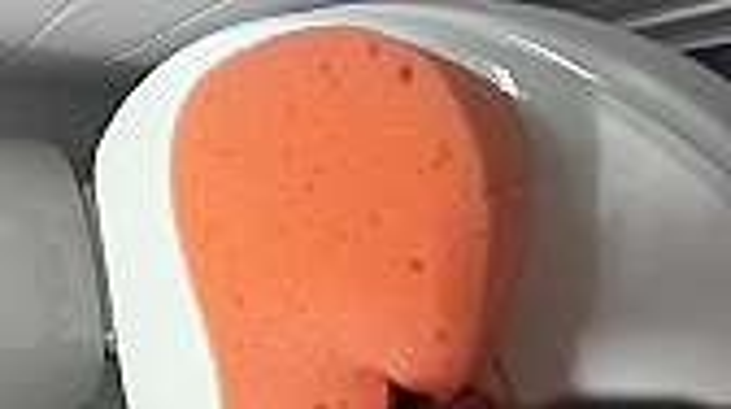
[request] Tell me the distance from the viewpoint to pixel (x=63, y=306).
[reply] The camera is separated from pixel (x=63, y=306) by 0.423 meters.
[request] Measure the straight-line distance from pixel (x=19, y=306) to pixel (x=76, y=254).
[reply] Measured in 3D, the distance from pixel (x=19, y=306) to pixel (x=76, y=254) is 0.070 meters.
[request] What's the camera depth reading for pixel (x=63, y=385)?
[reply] Pixel (x=63, y=385) has a depth from the camera of 0.449 meters.
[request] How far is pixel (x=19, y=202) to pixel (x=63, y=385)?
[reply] Going straight from pixel (x=19, y=202) to pixel (x=63, y=385) covers 0.223 meters.
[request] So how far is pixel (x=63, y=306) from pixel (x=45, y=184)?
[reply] The estimated distance from pixel (x=45, y=184) to pixel (x=63, y=306) is 0.137 meters.
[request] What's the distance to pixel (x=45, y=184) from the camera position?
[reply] The camera depth at pixel (x=45, y=184) is 0.415 meters.
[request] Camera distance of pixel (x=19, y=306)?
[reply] Seen from the camera, pixel (x=19, y=306) lies at a depth of 0.395 meters.
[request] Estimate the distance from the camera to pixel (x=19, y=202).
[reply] The camera's distance to pixel (x=19, y=202) comes out to 0.397 meters.
